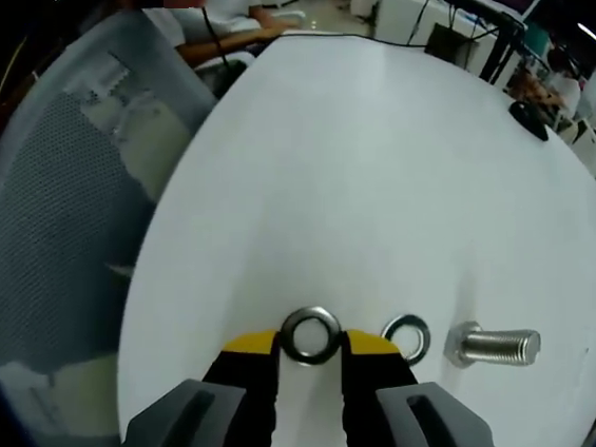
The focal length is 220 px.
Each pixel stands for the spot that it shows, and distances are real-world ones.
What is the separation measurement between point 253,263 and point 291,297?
32 millimetres

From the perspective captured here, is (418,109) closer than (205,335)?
No

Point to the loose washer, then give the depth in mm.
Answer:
[407,338], 111 mm

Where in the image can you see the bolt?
[495, 346]

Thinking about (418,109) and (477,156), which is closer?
(477,156)

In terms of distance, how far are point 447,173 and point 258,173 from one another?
0.15m

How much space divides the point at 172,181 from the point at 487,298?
0.27 meters

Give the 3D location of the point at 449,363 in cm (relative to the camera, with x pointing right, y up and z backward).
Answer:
(10.0, -9.1, -10.0)

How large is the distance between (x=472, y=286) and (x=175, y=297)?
0.676 feet

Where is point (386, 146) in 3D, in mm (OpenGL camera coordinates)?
(73, 65, -168)

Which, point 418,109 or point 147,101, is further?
point 418,109

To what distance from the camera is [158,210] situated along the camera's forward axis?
0.15m

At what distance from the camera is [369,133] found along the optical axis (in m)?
0.17

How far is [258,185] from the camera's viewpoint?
0.16 meters

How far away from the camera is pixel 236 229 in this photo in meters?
0.14

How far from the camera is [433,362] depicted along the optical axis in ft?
0.34

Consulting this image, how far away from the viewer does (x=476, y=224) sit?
137 mm

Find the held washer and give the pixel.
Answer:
(310, 335)

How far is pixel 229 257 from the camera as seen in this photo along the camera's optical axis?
0.14m

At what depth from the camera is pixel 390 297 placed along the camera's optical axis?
0.12 meters
